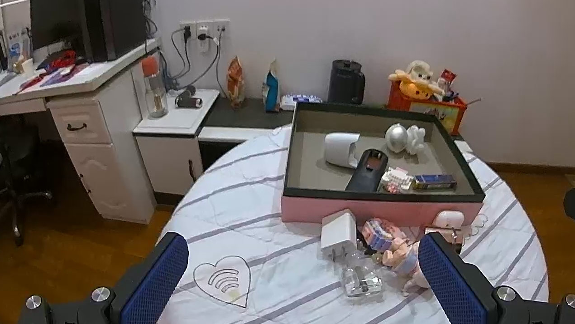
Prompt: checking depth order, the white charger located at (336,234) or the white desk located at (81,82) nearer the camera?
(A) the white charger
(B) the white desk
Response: A

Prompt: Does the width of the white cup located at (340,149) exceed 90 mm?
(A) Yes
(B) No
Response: B

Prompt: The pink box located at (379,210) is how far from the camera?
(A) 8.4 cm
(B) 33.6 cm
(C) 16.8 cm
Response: B

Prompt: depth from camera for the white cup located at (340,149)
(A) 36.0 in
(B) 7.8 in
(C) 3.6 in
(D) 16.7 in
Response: D

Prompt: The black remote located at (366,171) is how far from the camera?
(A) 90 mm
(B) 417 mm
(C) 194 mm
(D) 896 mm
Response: B

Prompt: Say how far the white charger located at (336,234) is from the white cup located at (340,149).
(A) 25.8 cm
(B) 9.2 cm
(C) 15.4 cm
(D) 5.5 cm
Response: C

